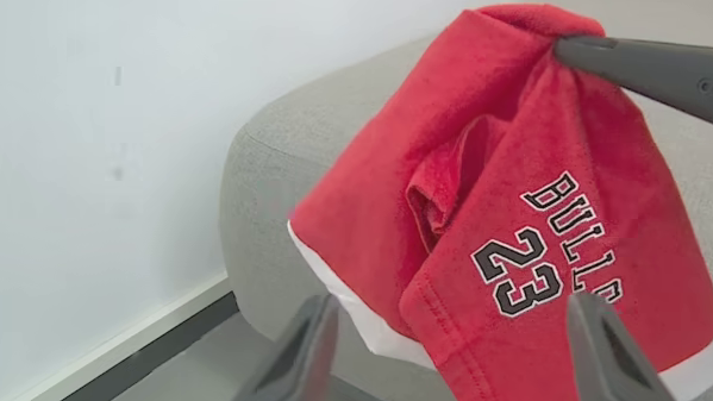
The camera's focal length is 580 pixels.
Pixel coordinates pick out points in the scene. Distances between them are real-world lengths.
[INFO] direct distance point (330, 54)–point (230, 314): 0.376 meters
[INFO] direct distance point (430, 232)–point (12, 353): 0.514 meters
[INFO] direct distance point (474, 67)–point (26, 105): 0.452 meters
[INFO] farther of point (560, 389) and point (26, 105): point (26, 105)
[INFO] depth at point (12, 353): 0.596 meters
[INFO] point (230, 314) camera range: 0.794 meters
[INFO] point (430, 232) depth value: 0.266 meters
